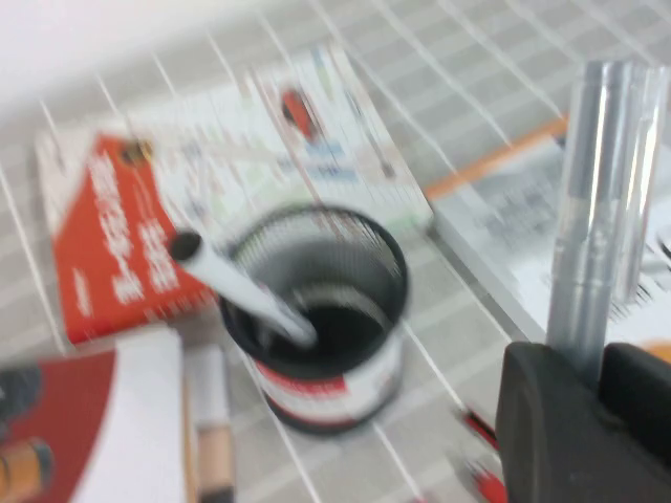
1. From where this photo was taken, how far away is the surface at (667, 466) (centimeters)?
9.1cm
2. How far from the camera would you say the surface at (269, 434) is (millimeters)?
365mm
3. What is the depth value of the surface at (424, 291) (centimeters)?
41.0cm
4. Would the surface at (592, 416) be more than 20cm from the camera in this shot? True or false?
False
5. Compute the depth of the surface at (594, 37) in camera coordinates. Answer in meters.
0.533m
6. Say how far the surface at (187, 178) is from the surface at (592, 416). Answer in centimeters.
40.6cm
